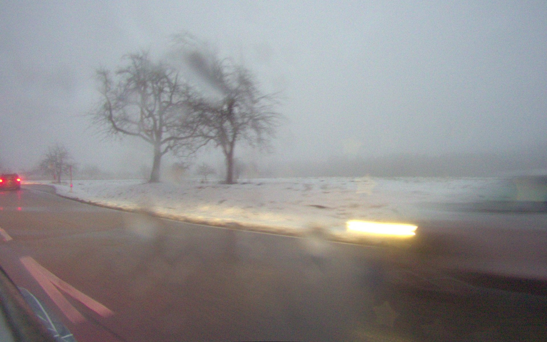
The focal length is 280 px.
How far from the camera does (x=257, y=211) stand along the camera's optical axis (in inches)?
452

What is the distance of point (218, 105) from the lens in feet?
7.87

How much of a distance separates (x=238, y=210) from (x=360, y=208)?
499 cm

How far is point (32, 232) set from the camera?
8.09m

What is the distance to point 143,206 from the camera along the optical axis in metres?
14.3

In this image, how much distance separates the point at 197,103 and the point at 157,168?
68.7ft

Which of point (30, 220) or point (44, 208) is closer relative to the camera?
point (30, 220)

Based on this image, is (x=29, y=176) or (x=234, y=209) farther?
(x=234, y=209)

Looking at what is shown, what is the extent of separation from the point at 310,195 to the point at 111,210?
9.44m

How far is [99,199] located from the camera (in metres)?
20.1

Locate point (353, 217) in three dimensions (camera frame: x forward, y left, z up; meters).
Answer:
(9.19, -2.73, -1.49)

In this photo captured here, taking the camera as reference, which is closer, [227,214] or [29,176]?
[29,176]

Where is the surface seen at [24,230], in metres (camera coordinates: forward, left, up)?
(8.34, 7.18, -1.73)

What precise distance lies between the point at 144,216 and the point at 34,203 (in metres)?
11.7

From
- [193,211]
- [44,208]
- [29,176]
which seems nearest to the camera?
[29,176]

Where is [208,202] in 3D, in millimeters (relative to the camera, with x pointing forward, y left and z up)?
(13818, 2927, -1527)

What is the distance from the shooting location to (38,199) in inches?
813

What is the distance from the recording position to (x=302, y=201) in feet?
35.4

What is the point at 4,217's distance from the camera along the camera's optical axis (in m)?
11.5

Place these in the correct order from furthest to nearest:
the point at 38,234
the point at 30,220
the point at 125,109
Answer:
the point at 125,109, the point at 30,220, the point at 38,234

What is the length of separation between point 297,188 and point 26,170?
1093 cm

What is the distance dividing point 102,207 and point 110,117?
349 inches

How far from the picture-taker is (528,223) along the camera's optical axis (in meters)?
2.89
